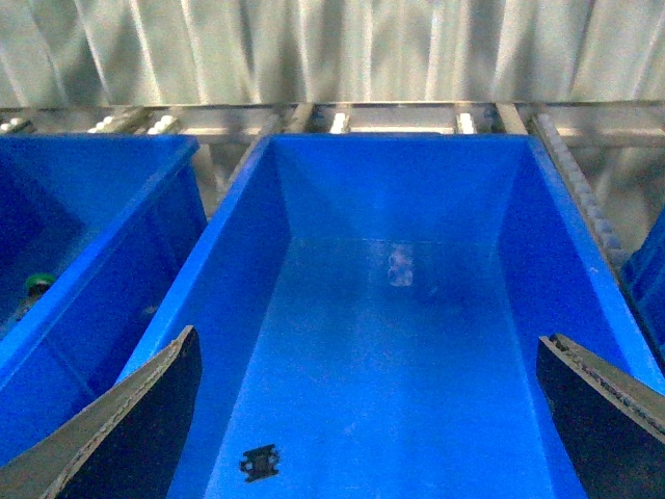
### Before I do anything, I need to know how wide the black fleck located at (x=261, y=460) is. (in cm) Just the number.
3.9

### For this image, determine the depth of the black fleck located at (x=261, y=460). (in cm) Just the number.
39.4

